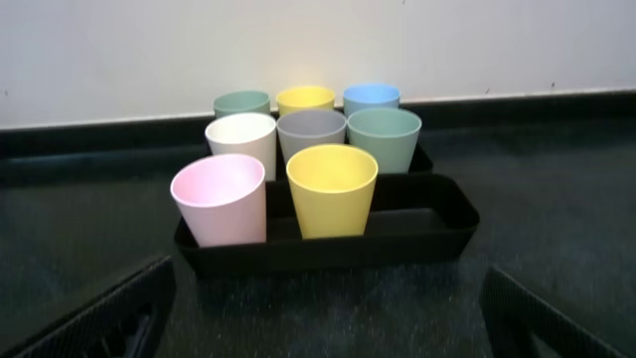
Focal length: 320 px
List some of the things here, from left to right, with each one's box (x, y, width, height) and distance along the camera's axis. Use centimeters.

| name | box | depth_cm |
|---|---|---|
| pink cup | [170, 154, 96, 93] | 29.9 |
| black plastic tray | [175, 174, 305, 103] | 33.8 |
| white cup | [205, 112, 71, 69] | 38.5 |
| black plastic tray | [207, 139, 226, 42] | 37.0 |
| green cup | [214, 90, 56, 28] | 46.0 |
| yellow cup | [276, 87, 59, 29] | 43.5 |
| gray cup | [277, 109, 70, 54] | 37.7 |
| yellow cup | [286, 144, 92, 95] | 30.6 |
| blue cup | [344, 84, 56, 33] | 43.4 |
| green cup | [348, 107, 73, 67] | 37.1 |

